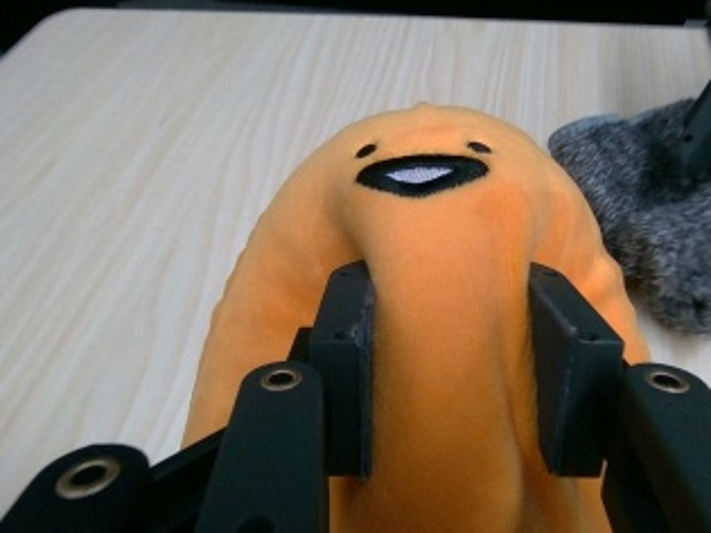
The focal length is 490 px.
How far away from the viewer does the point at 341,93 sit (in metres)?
0.312

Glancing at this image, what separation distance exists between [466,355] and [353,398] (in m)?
0.023

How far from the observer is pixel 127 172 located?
11.89 inches

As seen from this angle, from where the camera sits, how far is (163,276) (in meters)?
0.253

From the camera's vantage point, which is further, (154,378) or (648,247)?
(154,378)

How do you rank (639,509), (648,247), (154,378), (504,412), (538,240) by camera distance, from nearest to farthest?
(639,509), (504,412), (538,240), (648,247), (154,378)

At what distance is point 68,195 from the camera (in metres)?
0.298

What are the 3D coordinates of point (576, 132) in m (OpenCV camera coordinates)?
(0.098, -0.060, 0.208)

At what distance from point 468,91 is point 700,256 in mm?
172

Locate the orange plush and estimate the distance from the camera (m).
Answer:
[429, 208], 0.093 m

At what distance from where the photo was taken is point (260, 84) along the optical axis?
0.331 metres

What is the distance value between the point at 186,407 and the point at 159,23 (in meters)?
0.321

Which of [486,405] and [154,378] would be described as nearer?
[486,405]

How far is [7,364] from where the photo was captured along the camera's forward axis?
239mm

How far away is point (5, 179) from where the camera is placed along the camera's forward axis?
0.316 m

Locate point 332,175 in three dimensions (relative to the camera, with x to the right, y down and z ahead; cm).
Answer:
(-0.5, -2.3, 12.5)

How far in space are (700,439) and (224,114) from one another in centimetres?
31.5

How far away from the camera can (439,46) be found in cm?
32.6
